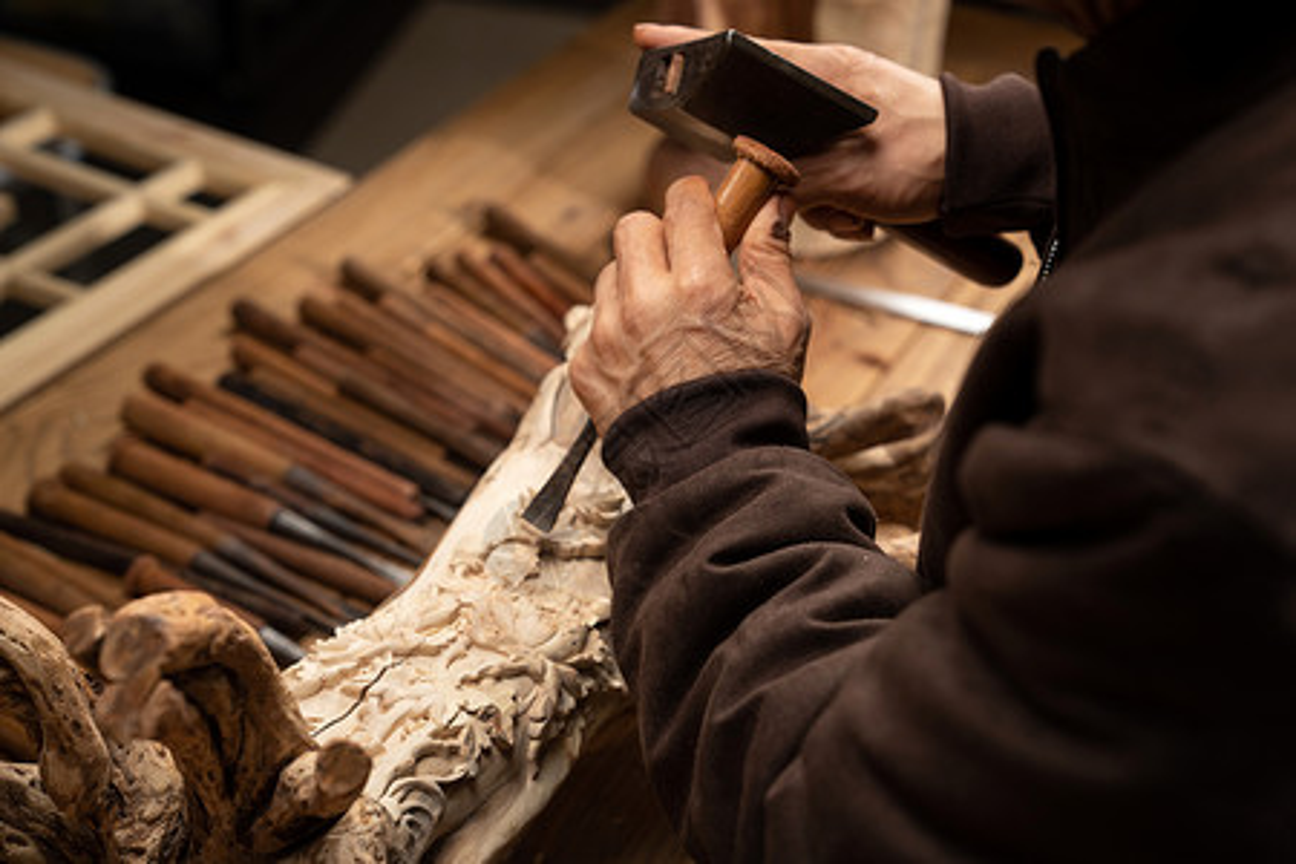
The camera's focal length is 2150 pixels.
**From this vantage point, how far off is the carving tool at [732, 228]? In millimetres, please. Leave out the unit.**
1015

